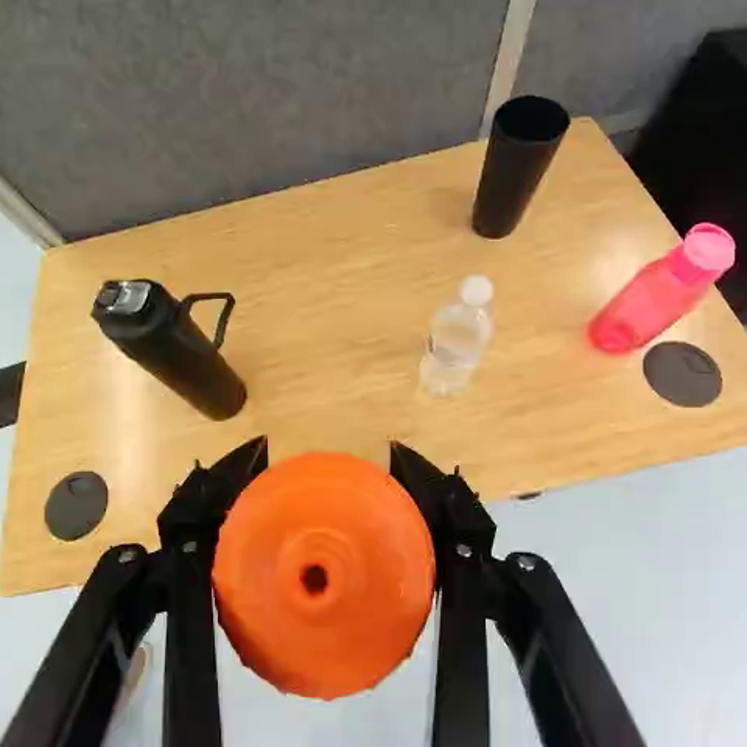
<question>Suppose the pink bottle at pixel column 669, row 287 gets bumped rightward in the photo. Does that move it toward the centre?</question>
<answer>no</answer>
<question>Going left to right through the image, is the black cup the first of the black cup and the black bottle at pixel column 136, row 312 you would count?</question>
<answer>no</answer>
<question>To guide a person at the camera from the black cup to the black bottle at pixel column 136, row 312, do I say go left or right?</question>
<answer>left</answer>
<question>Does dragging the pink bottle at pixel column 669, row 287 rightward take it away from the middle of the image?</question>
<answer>yes</answer>
